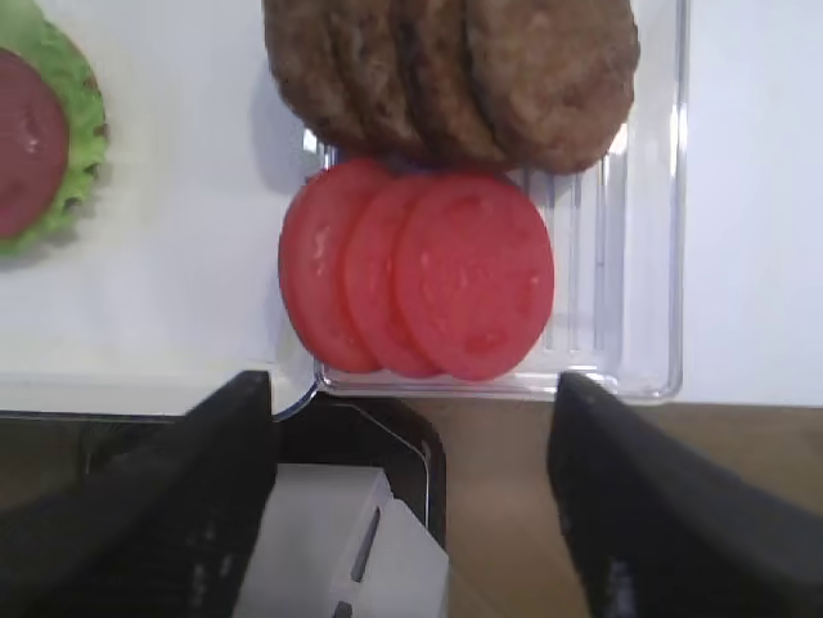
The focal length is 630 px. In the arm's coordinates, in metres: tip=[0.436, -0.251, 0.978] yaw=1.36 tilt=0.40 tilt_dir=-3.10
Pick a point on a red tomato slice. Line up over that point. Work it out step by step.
Red tomato slice: at (472, 258)
Spot straight below the gripper: (441, 361)
Offset right in the image ≈ 0.010 m
Offset up in the image ≈ 0.039 m
Image right, in the arm's axes = (cos(yaw), sin(yaw)) = (cos(1.36), sin(1.36)) = (0.209, 0.978)
Image up, in the arm's axes = (-sin(yaw), cos(yaw)) = (-0.978, 0.209)
Move = offset right × image right + offset up × image up = 0.010 × (0.209, 0.978) + 0.039 × (-0.978, 0.209) = (-0.036, 0.018) m
Goal = tip + move = (0.436, -0.251) + (-0.036, 0.018) = (0.400, -0.233) m
Distance to move = √((-0.036)² + 0.018²) = 0.040 m
Lined up already (within 0.02 m)? 0.040 ≥ 0.02, so no
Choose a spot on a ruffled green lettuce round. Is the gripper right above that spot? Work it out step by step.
Ruffled green lettuce round: at (27, 35)
Spot straight below the gripper: (441, 361)
Offset right in the image ≈ -0.172 m
Offset up in the image ≈ 0.128 m
Image right, in the arm's axes = (cos(yaw), sin(yaw)) = (cos(1.36), sin(1.36)) = (0.209, 0.978)
Image up, in the arm's axes = (-sin(yaw), cos(yaw)) = (-0.978, 0.209)
Move = offset right × image right + offset up × image up = -0.172 × (0.209, 0.978) + 0.128 × (-0.978, 0.209) = (-0.161, -0.141) m
Goal = tip + move = (0.436, -0.251) + (-0.161, -0.141) = (0.275, -0.392) m
Distance to move = √((-0.161)² + (-0.141)²) = 0.214 m
Lined up (within 0.02 m)? 0.214 ≥ 0.02, so no
